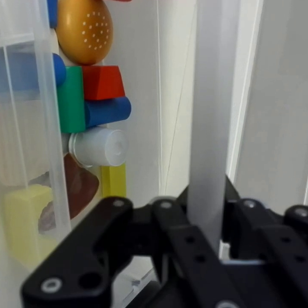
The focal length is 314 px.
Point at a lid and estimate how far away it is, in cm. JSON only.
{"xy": [213, 107], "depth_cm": 11.6}
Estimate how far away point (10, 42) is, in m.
0.23
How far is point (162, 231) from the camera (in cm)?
11.1
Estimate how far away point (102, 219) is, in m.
0.11
